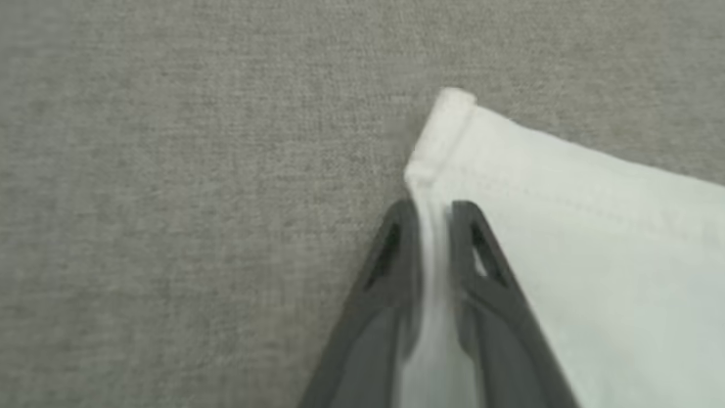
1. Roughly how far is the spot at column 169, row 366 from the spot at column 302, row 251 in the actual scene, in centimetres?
2.7 centimetres
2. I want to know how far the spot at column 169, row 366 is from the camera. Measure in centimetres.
8.0 centimetres
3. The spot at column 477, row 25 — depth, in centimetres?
12.2 centimetres
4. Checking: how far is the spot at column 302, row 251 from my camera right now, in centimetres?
9.0 centimetres
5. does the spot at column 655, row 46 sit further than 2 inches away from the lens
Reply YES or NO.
YES
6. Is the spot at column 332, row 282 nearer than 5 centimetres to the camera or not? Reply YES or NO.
NO
